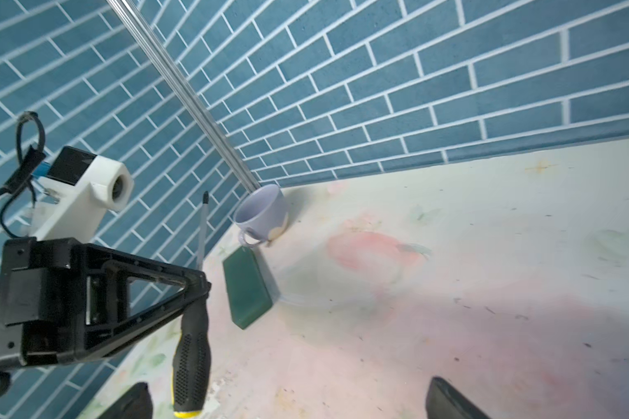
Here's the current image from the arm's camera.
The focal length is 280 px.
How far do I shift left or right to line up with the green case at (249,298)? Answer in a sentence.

Seen from the wrist camera, the green case is offset from the fingertips by 57 mm left.

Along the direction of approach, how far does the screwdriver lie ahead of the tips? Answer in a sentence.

Moving straight along its axis, the tool tip reaches the level of the screwdriver after 48 mm.

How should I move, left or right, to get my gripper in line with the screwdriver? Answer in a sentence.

To bring the tool in line with the screwdriver, nudge it left.

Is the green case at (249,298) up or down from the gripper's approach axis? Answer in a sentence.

To aim directly at the green case at (249,298), the end effector must shift, in its own frame, down.

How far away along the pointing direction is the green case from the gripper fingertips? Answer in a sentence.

Measured along the approach axis, the fingertips are short of the green case by 319 mm.

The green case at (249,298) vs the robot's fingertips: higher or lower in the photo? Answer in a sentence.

In the photo, the green case at (249,298) appears higher than the robot's fingertips.

